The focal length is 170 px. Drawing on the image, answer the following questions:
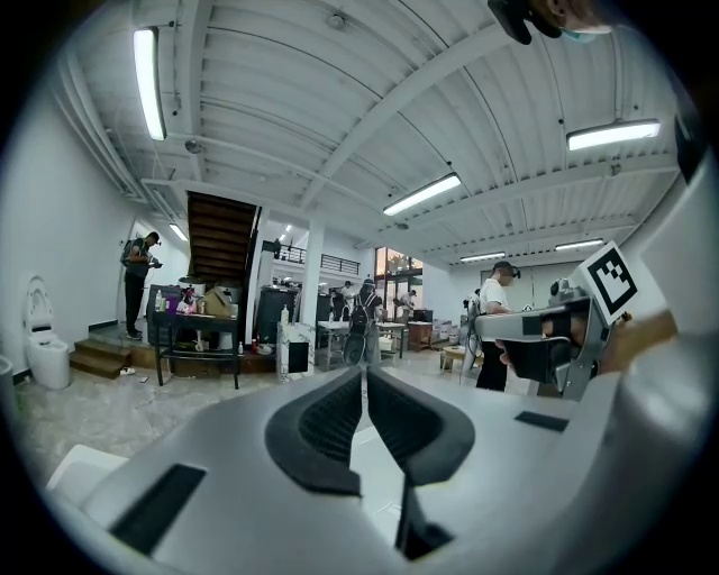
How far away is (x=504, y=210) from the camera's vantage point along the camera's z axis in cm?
224.9

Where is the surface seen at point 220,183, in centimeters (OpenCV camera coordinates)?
(-213.3, -158.5, 193.3)

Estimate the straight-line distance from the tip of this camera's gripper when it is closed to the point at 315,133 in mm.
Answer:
2138

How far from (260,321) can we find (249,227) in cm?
182.7

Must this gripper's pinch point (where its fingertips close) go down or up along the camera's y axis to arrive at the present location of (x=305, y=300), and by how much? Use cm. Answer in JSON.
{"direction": "down", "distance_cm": 16.9}

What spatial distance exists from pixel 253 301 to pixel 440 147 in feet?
10.542

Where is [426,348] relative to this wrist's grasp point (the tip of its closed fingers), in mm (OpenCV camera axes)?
(1865, 1699, 4285)

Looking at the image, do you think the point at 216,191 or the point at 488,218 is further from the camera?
the point at 488,218

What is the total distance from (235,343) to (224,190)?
6.991 feet

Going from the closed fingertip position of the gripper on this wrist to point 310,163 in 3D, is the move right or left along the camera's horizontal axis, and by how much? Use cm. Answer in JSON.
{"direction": "left", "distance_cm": 62.6}

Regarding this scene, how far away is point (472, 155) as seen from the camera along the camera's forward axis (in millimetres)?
1428

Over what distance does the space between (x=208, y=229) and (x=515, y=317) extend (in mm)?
4024

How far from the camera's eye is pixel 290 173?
1.991 metres

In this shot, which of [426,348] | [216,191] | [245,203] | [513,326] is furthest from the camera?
[426,348]

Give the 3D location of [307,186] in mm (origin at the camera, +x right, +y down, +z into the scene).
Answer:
(-791, -1514, 2303)

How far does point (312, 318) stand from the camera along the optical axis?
261.0 cm

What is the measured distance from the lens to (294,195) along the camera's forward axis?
2513mm

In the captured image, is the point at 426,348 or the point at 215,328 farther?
the point at 426,348

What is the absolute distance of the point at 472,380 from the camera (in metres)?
2.237

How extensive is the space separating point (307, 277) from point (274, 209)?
1.300 meters

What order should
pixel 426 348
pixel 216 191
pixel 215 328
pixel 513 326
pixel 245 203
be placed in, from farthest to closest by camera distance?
pixel 426 348 → pixel 245 203 → pixel 216 191 → pixel 215 328 → pixel 513 326

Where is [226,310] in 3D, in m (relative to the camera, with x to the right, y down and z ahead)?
(-1.766, 0.324, 1.903)

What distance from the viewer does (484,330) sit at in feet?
0.525

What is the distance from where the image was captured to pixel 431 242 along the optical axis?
4027 mm

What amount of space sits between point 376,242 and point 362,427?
3355 mm

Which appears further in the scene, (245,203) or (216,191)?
(245,203)

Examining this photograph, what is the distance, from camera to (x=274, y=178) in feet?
6.740
